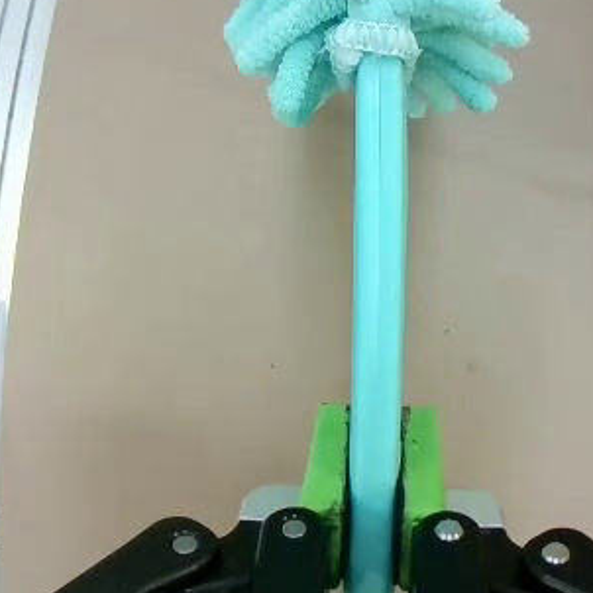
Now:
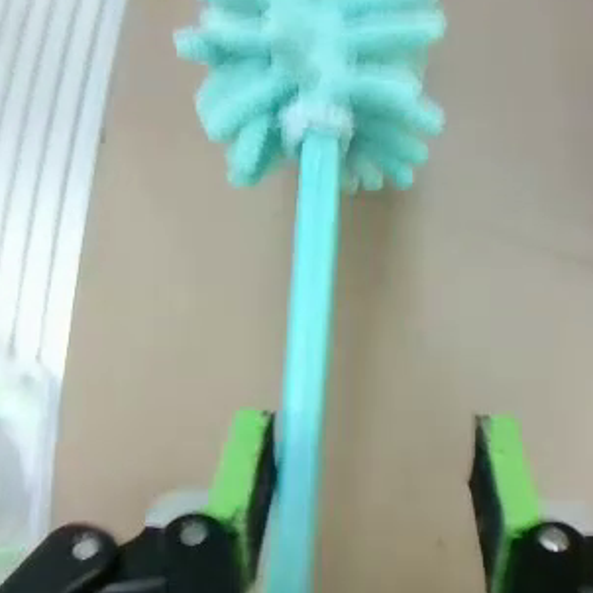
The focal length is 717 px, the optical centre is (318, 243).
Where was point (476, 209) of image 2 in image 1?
[448, 132]
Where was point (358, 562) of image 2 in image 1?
hidden
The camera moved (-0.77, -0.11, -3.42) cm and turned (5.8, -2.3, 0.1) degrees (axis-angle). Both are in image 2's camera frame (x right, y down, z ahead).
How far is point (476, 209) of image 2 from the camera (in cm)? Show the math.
Same point in image 1: (448, 132)
Lens distortion: small
Without the rotation = (448, 132) rotated by (-5.8, 2.3, -0.1) degrees = (476, 205)
Shift in y = 205 − 209 = -4 px, too small to triangulate
Depth by eye ≈ 44.7 cm
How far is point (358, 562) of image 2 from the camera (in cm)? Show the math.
Same point in image 1: hidden, so can't triangulate
Depth by eye ≈ 42.4 cm
